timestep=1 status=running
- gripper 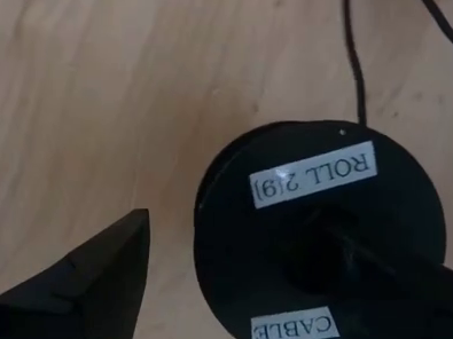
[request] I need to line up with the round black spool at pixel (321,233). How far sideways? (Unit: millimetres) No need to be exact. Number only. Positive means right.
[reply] 22
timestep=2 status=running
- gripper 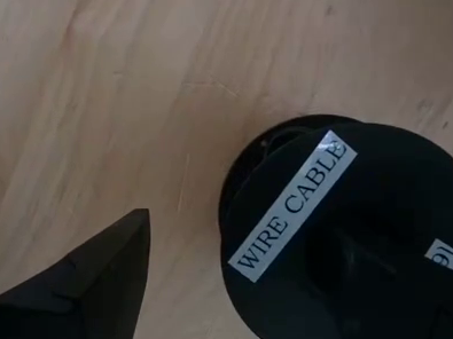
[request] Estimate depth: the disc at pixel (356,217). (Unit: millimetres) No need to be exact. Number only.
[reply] 94
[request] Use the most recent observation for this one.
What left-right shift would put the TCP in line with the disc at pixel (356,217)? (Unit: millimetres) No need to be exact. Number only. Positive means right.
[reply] 30
